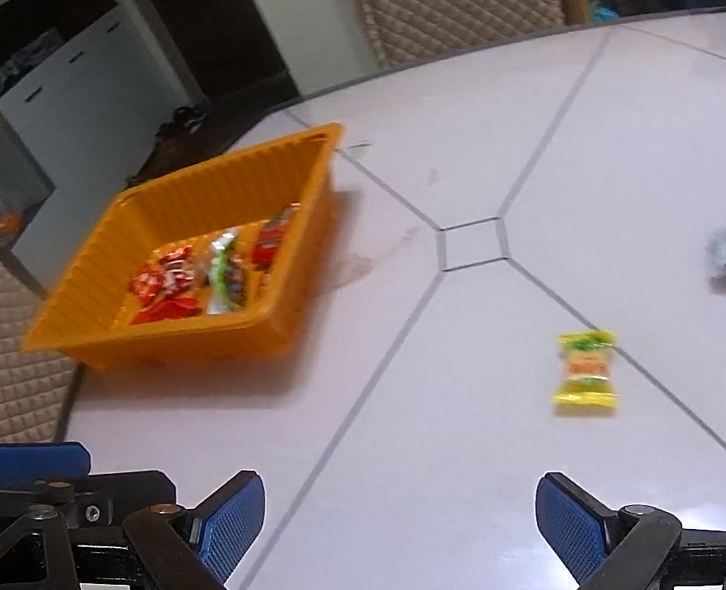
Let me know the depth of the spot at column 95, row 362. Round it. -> I'd estimate 18 in.
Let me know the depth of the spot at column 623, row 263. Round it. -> I'd estimate 13 in.
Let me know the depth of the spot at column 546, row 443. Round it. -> I'd estimate 11 in.
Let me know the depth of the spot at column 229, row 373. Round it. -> I'd estimate 16 in.
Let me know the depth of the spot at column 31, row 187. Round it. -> I'd estimate 81 in.
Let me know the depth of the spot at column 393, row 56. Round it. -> I'd estimate 47 in.
